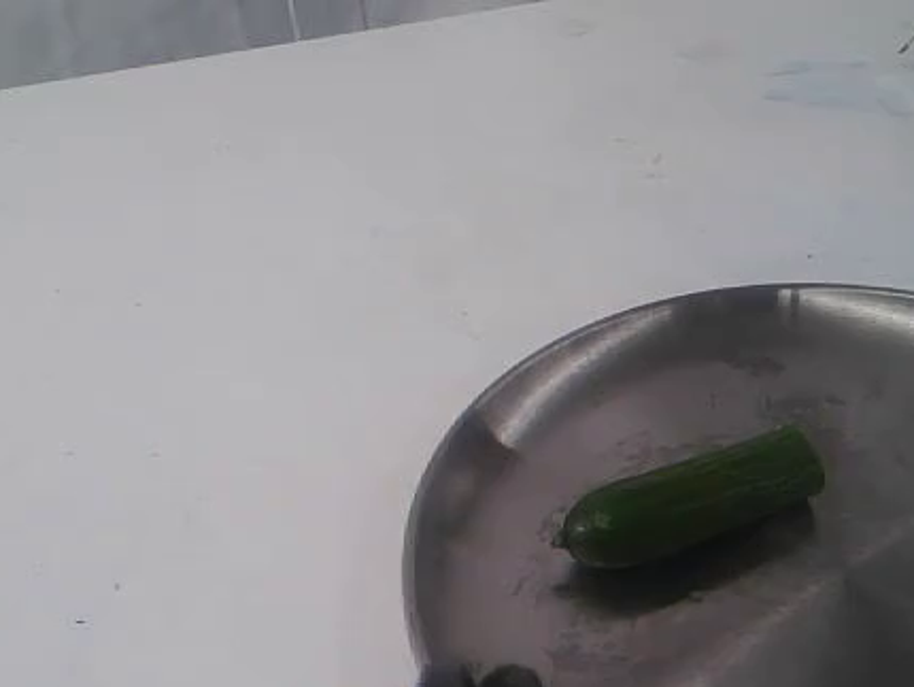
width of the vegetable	2.7 cm.
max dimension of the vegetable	8.7 cm.
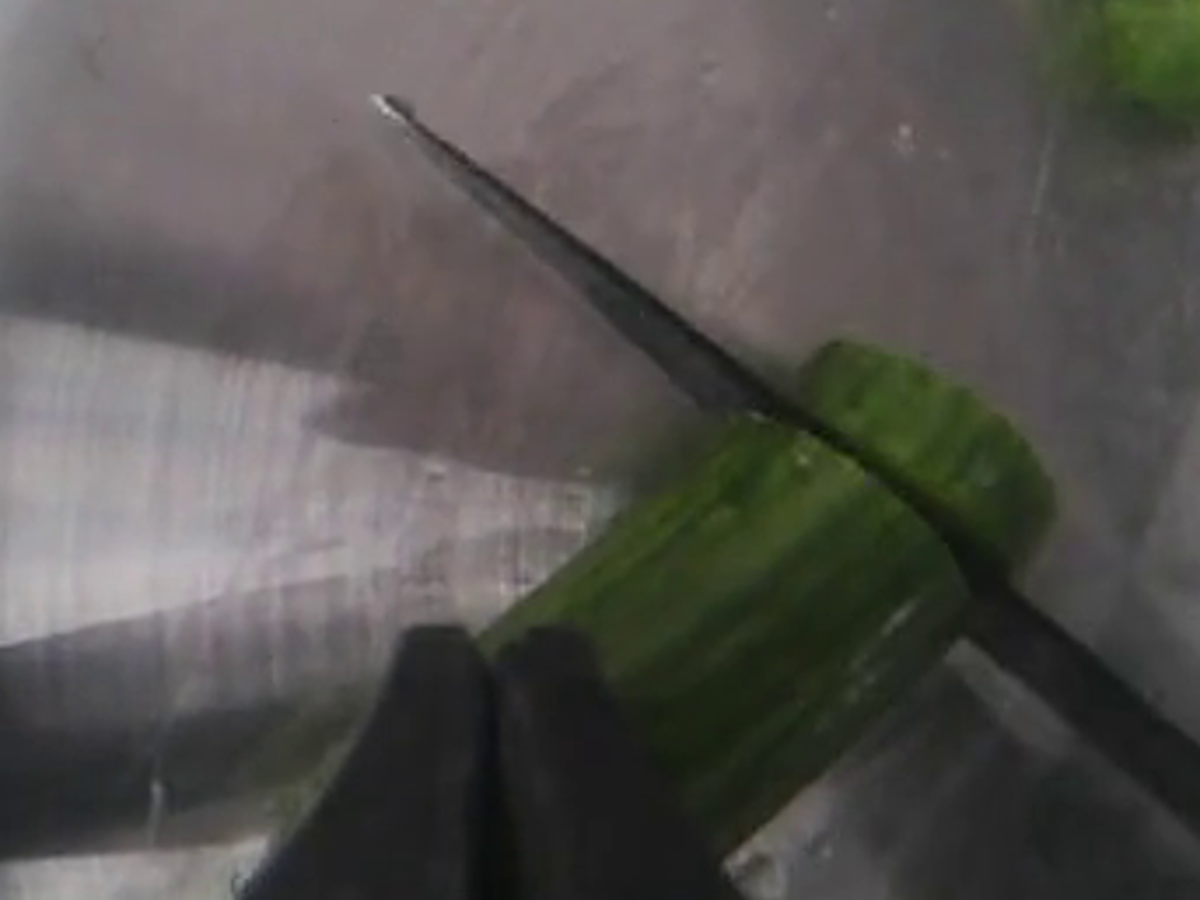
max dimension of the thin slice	2.2 cm.
